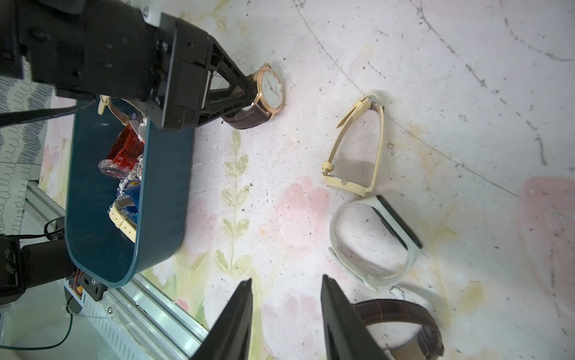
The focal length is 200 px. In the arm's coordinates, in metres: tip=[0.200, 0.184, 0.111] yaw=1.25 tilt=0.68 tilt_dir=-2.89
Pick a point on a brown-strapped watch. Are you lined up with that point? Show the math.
Brown-strapped watch: at (266, 105)
Going straight down, the gripper lands at: (327, 247)
Offset right in the picture ≈ -0.053 m
Offset up in the picture ≈ 0.122 m
Picture right, in the arm's axes = (cos(yaw), sin(yaw)) = (cos(1.25), sin(1.25)) = (0.315, 0.949)
Picture up, in the arm's axes = (-sin(yaw), cos(yaw)) = (-0.949, 0.315)
Move = offset right × picture right + offset up × picture up = -0.053 × (0.315, 0.949) + 0.122 × (-0.949, 0.315) = (-0.132, -0.012) m
New position = tip + move = (0.200, 0.184) + (-0.132, -0.012) = (0.068, 0.172) m
Distance to move = √((-0.132)² + (-0.012)²) = 0.133 m
Lined up (within 0.02 m)? 0.133 ≥ 0.02, so no
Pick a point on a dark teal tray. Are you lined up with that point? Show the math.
Dark teal tray: at (104, 254)
Going straight down, the gripper lands at: (327, 247)
Offset right in the picture ≈ -0.268 m
Offset up in the picture ≈ -0.027 m
Picture right, in the arm's axes = (cos(yaw), sin(yaw)) = (cos(1.25), sin(1.25)) = (0.315, 0.949)
Picture up, in the arm's axes = (-sin(yaw), cos(yaw)) = (-0.949, 0.315)
Move = offset right × picture right + offset up × picture up = -0.268 × (0.315, 0.949) + (-0.027) × (-0.949, 0.315) = (-0.059, -0.263) m
New position = tip + move = (0.200, 0.184) + (-0.059, -0.263) = (0.141, -0.079) m
Distance to move = √((-0.059)² + (-0.263)²) = 0.270 m
Lined up (within 0.02 m)? 0.270 ≥ 0.02, so no
